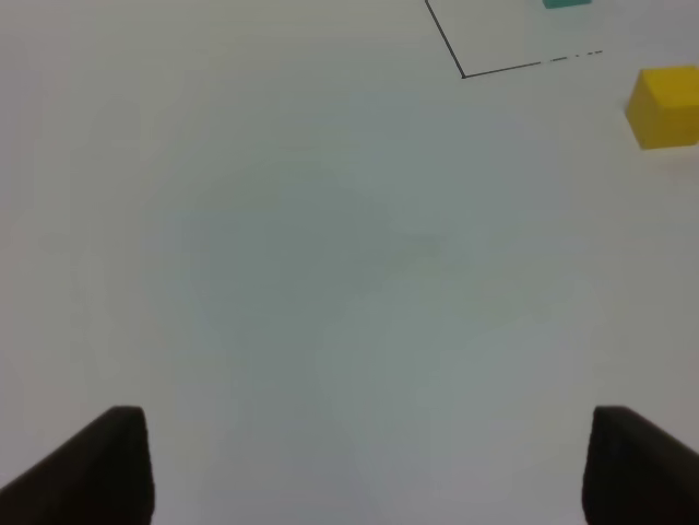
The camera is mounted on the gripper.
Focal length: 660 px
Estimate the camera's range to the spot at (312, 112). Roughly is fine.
Around 52 centimeters.
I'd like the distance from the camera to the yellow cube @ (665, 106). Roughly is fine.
Around 46 centimeters.
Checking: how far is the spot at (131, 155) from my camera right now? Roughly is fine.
Around 49 centimeters.
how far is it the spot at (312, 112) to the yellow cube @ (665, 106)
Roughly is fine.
Around 25 centimeters.
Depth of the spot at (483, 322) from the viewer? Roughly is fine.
Around 39 centimeters.
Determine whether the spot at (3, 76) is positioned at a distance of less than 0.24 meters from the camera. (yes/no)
No.
